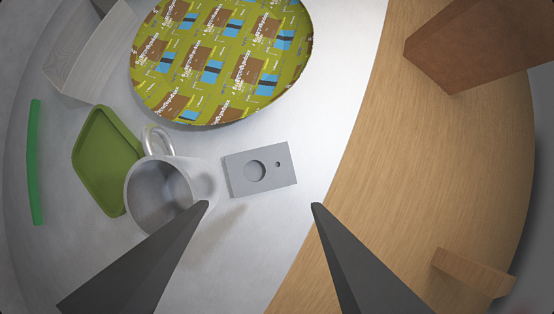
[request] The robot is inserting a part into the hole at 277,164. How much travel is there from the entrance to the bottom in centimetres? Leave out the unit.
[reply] 0.5
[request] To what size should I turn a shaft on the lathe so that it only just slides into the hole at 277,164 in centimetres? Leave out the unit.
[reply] 0.6
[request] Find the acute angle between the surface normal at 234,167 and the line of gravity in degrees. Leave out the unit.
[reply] 0
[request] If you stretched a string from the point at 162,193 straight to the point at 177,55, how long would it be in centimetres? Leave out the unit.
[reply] 18.6
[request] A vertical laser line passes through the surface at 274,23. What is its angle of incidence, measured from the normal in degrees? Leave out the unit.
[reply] 0
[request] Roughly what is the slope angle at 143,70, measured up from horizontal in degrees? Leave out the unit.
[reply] 36
